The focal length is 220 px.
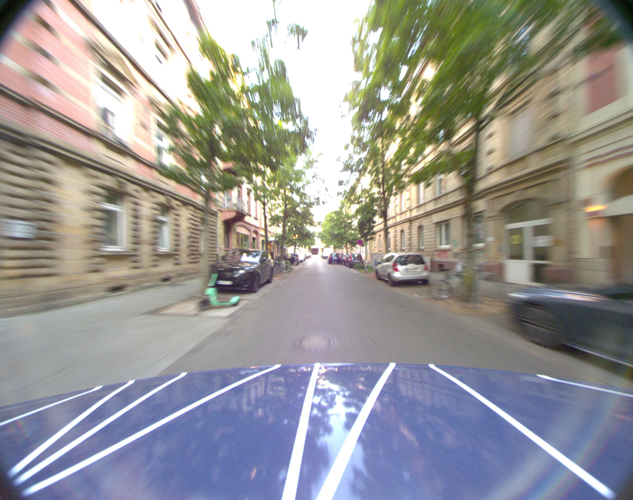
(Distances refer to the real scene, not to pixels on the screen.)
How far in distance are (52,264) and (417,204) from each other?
64.8 ft

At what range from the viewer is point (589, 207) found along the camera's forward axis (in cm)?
659

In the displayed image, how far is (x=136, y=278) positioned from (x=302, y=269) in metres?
15.4

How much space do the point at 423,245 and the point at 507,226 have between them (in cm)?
815

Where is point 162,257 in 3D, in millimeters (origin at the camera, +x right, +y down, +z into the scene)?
(-6723, 229, 9642)

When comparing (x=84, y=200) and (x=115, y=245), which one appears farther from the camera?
(x=115, y=245)

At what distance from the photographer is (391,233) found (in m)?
23.9

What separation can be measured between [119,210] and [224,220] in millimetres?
8134

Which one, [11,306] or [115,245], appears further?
[115,245]

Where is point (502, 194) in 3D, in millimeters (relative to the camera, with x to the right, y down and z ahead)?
(7916, -2500, 9535)

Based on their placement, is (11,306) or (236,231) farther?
(236,231)

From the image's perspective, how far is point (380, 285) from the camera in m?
11.9

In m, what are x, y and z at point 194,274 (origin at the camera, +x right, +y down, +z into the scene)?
(-6.81, 1.21, 12.25)

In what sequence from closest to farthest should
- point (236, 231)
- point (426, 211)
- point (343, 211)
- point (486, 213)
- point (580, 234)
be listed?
point (580, 234) → point (486, 213) → point (426, 211) → point (236, 231) → point (343, 211)

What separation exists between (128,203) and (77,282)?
3.03 m

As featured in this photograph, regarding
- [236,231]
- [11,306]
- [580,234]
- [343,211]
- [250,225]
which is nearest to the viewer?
[11,306]

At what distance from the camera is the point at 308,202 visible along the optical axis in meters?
20.3

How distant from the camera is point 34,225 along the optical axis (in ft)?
17.0

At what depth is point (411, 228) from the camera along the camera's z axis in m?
19.1

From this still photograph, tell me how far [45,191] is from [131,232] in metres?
2.60

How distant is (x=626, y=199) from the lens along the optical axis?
6.09 metres

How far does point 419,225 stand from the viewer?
17694mm

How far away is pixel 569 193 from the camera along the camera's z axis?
713 centimetres
